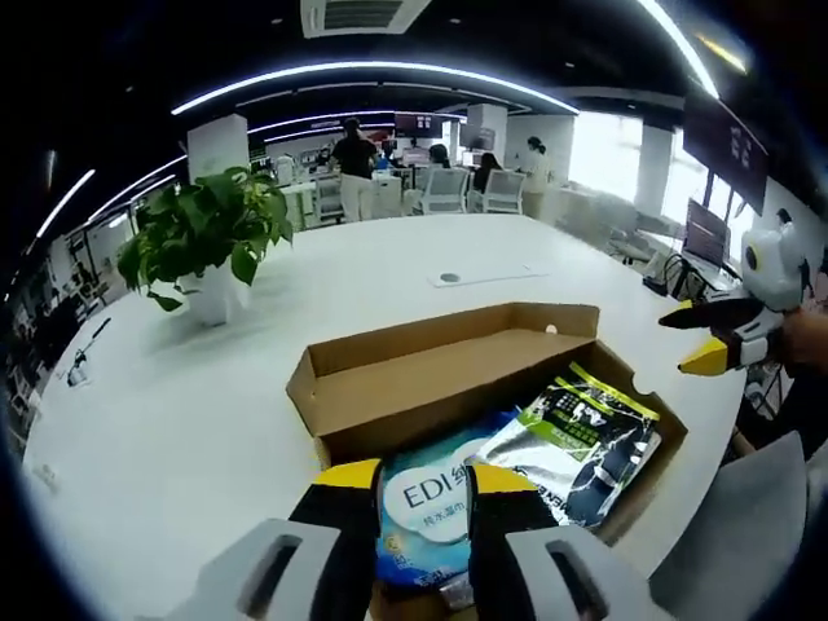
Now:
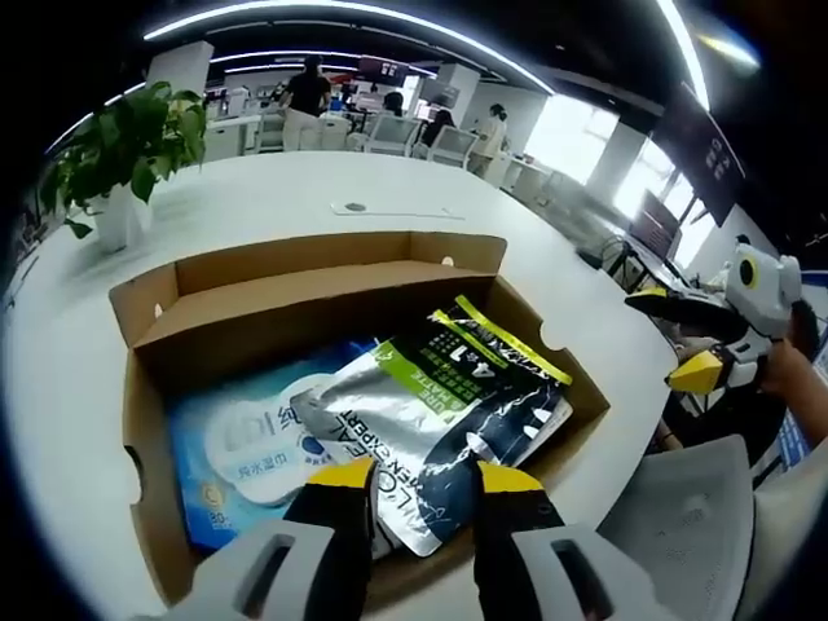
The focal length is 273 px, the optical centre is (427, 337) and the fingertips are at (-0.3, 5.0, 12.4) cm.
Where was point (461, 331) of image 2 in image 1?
[578, 392]
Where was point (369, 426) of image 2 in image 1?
[527, 472]
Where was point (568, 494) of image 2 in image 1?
[663, 502]
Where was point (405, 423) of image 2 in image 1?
[552, 467]
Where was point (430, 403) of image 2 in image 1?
[567, 450]
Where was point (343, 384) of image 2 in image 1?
[501, 445]
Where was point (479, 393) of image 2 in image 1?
[598, 438]
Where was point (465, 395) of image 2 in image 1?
[589, 440]
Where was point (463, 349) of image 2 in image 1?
[582, 406]
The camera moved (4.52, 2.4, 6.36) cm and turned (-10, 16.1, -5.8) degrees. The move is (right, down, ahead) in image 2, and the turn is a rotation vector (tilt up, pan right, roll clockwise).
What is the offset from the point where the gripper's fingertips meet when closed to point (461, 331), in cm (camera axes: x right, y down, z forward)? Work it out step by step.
Same point in image 1: (578, 392)
Lens distortion: too large to triangulate
Depth ~ 20.9 cm
Right of the camera = (x - centre x) * depth / focal length = (461 - 427) * 20.9 / 273 = 2.6 cm
Down from the camera = (y - centre y) * depth / focal length = (331 - 337) * 20.9 / 273 = -0.5 cm
Offset = (right, down, depth) - fingertips = (2.6, -0.5, 20.9) - (-0.3, 5.0, 12.4) = (2.9, -5.5, 8.5) cm
Would closing now pinch that exact spot? no
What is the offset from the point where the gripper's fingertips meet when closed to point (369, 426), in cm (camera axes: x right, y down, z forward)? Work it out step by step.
Same point in image 1: (527, 472)
Lens distortion: too large to triangulate
Depth ~ 14.5 cm
Right of the camera ~ -3.2 cm
Down from the camera ~ 4.9 cm
Offset = (right, down, depth) - fingertips = (-3.2, 4.9, 14.5) - (-0.3, 5.0, 12.4) = (-2.9, -0.1, 2.1) cm
Would closing now pinch that exact spot? no
